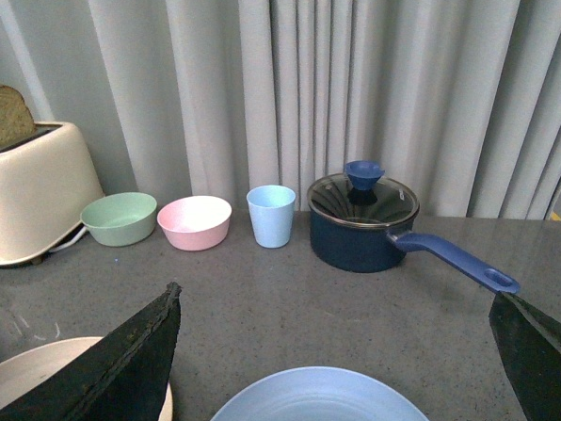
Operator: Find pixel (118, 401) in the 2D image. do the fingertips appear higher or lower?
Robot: The fingertips are higher in the 2D image.
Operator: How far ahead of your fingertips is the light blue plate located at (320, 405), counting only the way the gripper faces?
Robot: 0.145 metres ahead.
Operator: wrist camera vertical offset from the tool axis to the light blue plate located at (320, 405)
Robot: That's 0.268 metres down, gripper frame.
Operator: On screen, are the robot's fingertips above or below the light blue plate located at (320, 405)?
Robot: The robot's fingertips appear above the light blue plate located at (320, 405) in the photo.
